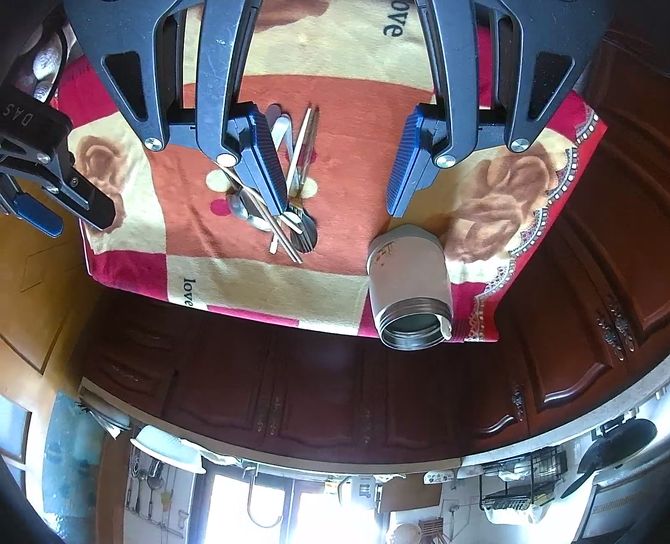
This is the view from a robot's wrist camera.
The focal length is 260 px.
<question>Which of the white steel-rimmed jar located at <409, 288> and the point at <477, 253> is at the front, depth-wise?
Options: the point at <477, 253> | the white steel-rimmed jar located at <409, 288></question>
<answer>the white steel-rimmed jar located at <409, 288></answer>
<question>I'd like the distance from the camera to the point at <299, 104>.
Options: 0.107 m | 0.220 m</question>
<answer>0.220 m</answer>
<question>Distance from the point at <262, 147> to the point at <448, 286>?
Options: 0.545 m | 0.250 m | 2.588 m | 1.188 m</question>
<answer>0.250 m</answer>
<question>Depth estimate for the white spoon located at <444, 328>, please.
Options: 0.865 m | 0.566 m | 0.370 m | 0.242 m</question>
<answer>0.242 m</answer>
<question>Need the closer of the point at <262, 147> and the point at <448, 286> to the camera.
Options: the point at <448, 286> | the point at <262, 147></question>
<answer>the point at <262, 147></answer>
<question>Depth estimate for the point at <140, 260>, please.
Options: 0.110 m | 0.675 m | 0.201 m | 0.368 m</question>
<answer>0.368 m</answer>
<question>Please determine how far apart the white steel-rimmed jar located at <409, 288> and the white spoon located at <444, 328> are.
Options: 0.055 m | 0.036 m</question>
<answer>0.055 m</answer>
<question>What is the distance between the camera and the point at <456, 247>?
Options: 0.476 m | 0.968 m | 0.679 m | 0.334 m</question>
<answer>0.334 m</answer>
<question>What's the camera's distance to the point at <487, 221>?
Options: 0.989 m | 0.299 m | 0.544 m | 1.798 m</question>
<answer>0.299 m</answer>
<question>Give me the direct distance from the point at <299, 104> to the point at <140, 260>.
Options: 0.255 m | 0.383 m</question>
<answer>0.383 m</answer>
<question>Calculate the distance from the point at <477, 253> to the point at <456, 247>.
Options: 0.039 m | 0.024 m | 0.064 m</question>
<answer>0.039 m</answer>
